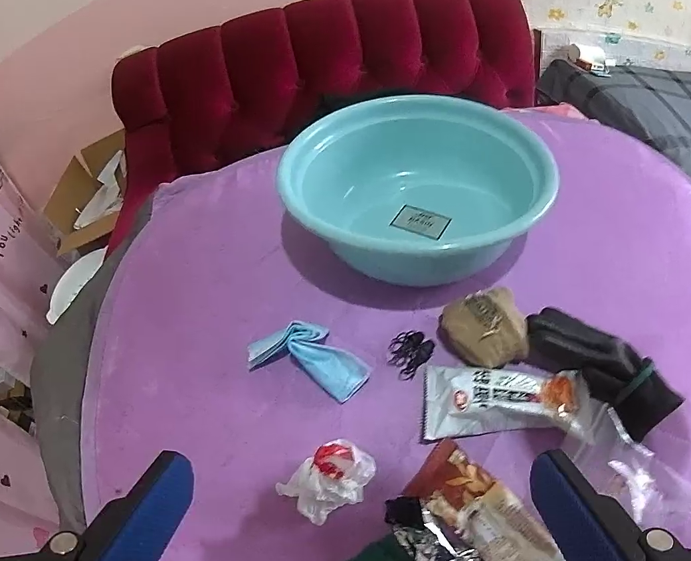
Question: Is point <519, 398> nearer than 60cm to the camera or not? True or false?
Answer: true

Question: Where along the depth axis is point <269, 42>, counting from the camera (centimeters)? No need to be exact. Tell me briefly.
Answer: The distance between the lens and point <269, 42> is 97cm.

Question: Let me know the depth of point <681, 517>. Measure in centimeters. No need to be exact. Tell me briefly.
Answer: From the lens, point <681, 517> is about 20cm away.

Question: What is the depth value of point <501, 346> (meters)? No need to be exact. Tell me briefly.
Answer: Along the camera's viewing axis, point <501, 346> is 0.30m out.

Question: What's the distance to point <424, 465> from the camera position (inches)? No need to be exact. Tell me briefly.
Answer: Point <424, 465> appears at a camera distance of 11in.

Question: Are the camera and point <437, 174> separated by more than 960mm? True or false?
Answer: false

